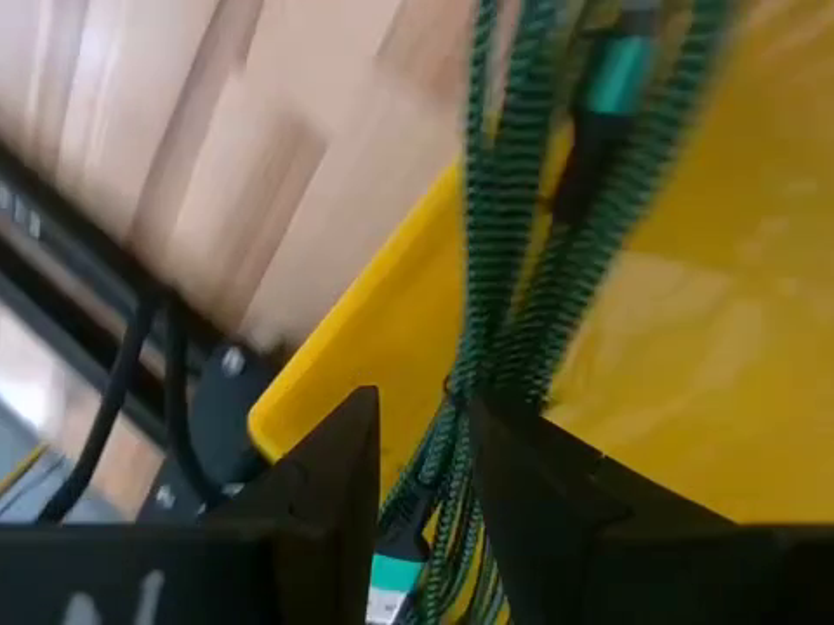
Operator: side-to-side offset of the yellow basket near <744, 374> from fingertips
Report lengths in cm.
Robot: Right by 9.7 centimeters.
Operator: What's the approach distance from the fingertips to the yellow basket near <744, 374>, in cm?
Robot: ~5.1 centimeters.
